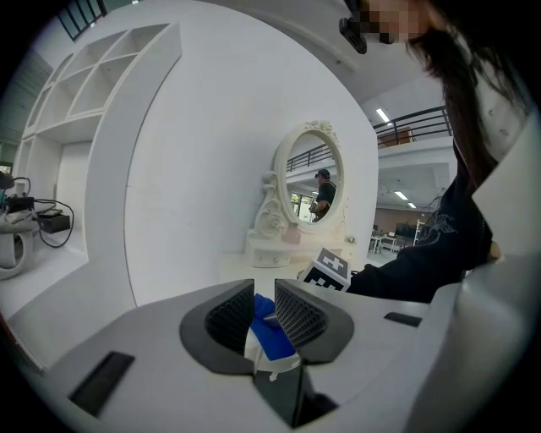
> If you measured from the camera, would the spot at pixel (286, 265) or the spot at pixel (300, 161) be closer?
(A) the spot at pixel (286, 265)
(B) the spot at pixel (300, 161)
(A)
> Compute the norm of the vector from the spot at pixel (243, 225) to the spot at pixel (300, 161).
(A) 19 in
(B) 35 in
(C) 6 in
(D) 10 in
(A)
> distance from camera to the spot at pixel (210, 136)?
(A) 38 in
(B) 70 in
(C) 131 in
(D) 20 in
(D)
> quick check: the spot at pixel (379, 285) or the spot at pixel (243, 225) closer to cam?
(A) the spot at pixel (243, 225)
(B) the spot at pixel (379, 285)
(B)
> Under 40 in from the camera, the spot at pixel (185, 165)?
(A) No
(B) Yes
(B)
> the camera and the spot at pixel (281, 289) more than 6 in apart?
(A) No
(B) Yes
(A)
